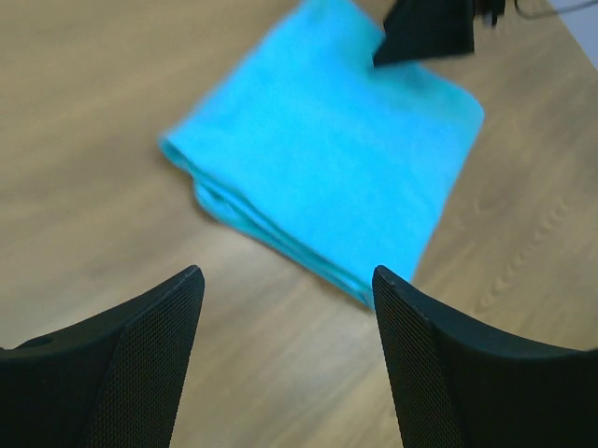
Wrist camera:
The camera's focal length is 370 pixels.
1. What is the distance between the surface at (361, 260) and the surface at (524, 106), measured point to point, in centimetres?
33.6
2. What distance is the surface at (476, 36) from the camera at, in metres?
0.451
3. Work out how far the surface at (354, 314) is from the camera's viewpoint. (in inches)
11.5
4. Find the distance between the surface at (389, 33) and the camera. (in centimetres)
29.4
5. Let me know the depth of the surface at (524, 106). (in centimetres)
45.0
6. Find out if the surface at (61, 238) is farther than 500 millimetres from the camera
No
